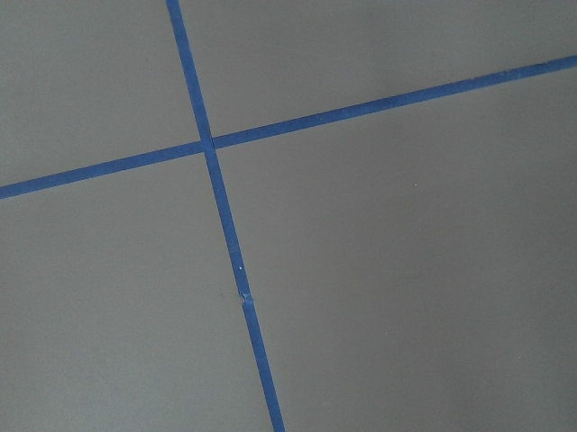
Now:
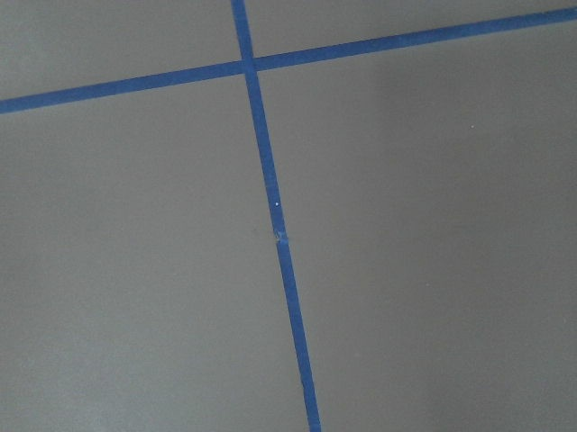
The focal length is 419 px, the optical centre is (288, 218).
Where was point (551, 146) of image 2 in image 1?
[491, 198]
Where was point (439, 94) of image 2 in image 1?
[383, 159]
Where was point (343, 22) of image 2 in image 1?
[290, 101]
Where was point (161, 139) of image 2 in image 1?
[131, 216]
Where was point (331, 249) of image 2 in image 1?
[294, 307]
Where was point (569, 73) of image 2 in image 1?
[502, 131]
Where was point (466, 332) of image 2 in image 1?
[428, 377]
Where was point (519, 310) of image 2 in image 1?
[477, 352]
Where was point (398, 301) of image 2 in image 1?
[360, 352]
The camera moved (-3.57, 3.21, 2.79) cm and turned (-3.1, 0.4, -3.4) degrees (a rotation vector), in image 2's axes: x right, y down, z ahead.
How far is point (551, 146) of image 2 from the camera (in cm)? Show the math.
Match in image 1: (491, 198)
Lens distortion: small
Corrected for the turn = (491, 198) rotated by (3.1, -0.4, 3.4) degrees = (490, 187)
Shift in x = 490 - 551 = -61 px
Pixels from centre = 490 - 288 = 202 px
Depth = (focal length × move right - pixels from centre × move ahead) / shift = (419 × (-3.57) - 202 × 2.79) / (-61) = (-1495.83 - 563.58) / (-61) = -2059.41 / (-61) = 33.8 cm
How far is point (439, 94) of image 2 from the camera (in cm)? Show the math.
Match in image 1: (383, 159)
Lens distortion: small
Corrected for the turn = (383, 159) rotated by (3.1, -0.4, 3.4) degrees = (385, 142)
Shift in x = 385 - 439 = -54 px
Pixels from centre = 385 - 288 = 97 px
Depth = (focal length × move right - pixels from centre × move ahead) / shift = (419 × (-3.57) - 97 × 2.79) / (-54) = (-1495.83 - 270.63) / (-54) = -1766.46 / (-54) = 32.7 cm
